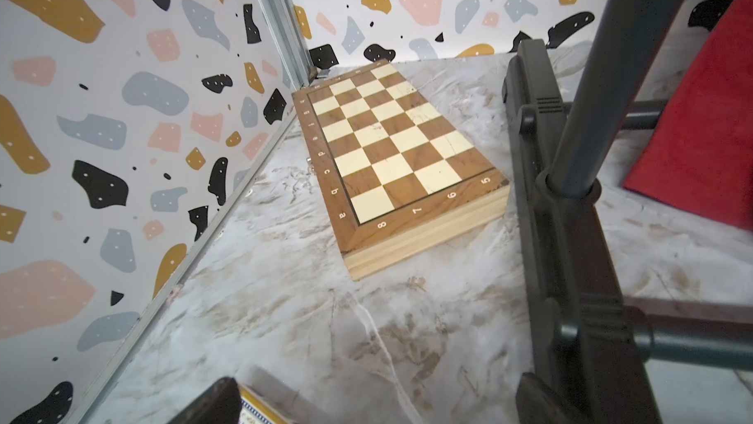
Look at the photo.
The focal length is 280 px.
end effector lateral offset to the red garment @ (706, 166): Right: 21 centimeters
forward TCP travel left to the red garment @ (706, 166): 12 centimeters
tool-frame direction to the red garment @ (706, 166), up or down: Up
